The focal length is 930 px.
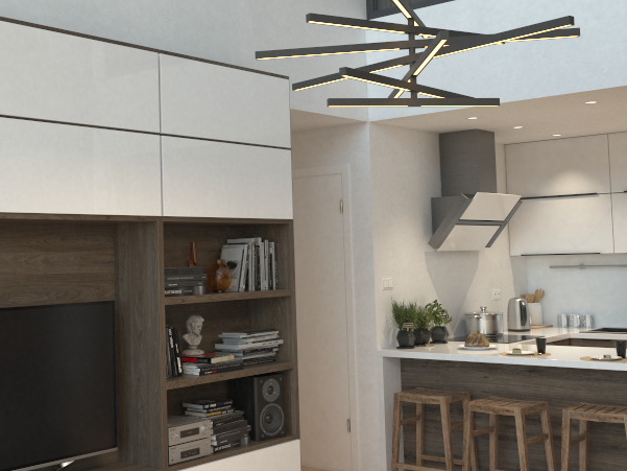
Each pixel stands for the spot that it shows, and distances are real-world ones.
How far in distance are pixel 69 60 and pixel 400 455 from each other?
148 inches

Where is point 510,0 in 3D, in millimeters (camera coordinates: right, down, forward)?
(1203, -1440, 5753)

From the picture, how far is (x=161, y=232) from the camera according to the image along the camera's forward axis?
4308 mm

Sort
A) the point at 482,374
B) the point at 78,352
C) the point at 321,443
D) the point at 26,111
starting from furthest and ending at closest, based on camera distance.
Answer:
1. the point at 321,443
2. the point at 482,374
3. the point at 78,352
4. the point at 26,111

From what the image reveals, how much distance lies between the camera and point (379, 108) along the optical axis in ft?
20.7

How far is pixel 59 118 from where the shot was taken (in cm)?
383

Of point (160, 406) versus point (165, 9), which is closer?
point (160, 406)

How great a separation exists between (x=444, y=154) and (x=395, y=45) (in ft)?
13.1

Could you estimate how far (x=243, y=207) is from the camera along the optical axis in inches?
187

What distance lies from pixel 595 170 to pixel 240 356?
3.94 metres

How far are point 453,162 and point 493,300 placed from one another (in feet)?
4.39

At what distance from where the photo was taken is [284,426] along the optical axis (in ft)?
16.5

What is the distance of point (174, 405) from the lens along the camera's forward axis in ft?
15.7

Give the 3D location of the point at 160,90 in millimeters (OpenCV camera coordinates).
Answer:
(-726, -688, 4324)

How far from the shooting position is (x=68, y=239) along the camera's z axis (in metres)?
4.25

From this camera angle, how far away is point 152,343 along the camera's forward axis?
4.31 meters

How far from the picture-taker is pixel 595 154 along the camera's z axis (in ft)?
24.9

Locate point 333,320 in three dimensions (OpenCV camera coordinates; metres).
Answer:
(0.13, 0.59, 6.55)

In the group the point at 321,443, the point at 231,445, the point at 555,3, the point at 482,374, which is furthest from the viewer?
the point at 321,443

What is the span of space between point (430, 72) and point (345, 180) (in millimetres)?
944

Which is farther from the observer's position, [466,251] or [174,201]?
[466,251]

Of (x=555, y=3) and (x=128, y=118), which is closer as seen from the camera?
(x=128, y=118)

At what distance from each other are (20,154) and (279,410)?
82.8 inches
